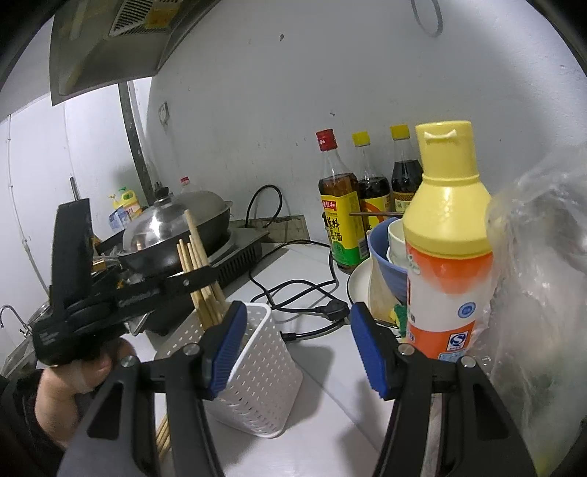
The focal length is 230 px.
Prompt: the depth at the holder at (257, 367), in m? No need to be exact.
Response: 0.17 meters

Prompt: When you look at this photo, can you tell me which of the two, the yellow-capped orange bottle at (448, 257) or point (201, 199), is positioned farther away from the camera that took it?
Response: point (201, 199)

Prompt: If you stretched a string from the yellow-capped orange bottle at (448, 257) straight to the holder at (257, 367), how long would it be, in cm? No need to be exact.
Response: 16 centimeters

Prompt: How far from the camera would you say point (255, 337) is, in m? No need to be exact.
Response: 0.17 meters

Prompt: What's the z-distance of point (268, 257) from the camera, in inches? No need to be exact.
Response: 24 inches

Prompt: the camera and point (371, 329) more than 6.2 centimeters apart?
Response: yep

